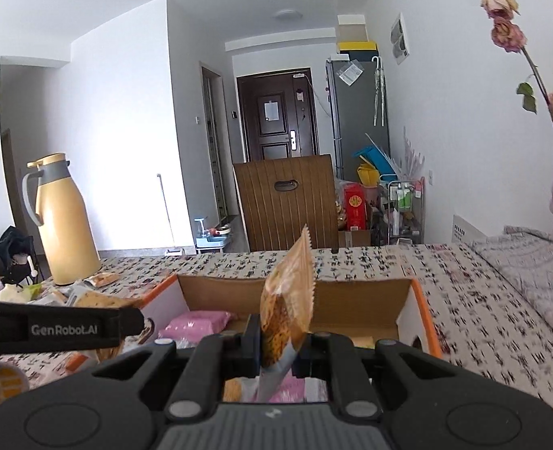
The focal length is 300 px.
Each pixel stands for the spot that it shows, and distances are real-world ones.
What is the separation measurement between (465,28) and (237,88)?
400.1 centimetres

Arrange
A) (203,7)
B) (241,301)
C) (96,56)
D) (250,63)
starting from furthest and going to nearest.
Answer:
1. (250,63)
2. (203,7)
3. (96,56)
4. (241,301)

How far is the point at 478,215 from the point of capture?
1078 mm

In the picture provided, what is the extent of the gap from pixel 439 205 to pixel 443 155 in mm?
296

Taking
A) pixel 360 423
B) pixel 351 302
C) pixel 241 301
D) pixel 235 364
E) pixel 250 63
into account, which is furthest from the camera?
pixel 250 63

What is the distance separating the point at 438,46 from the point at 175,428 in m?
1.712

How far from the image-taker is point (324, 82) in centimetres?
414.5

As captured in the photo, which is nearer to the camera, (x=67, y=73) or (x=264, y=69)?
(x=67, y=73)

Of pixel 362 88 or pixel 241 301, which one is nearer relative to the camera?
pixel 241 301

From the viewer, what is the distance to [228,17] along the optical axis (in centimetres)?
303.2

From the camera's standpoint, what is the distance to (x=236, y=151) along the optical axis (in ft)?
13.994

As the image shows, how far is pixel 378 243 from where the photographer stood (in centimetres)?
201.0

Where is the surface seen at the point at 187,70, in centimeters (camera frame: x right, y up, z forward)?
(-92.2, 163.0, 275.8)

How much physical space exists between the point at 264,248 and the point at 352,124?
6.776 ft

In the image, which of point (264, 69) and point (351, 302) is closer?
point (351, 302)

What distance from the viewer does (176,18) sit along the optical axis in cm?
241.0

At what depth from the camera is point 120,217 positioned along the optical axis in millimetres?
2865

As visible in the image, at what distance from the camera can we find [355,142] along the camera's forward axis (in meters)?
2.795

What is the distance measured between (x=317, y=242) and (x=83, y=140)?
286.8cm

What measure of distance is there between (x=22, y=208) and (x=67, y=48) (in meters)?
2.241

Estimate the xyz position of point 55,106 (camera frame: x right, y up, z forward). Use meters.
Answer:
(-2.542, 1.445, 2.602)

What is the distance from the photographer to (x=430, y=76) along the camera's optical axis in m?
1.403

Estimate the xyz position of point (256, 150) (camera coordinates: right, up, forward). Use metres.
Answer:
(-0.310, 1.172, 4.616)
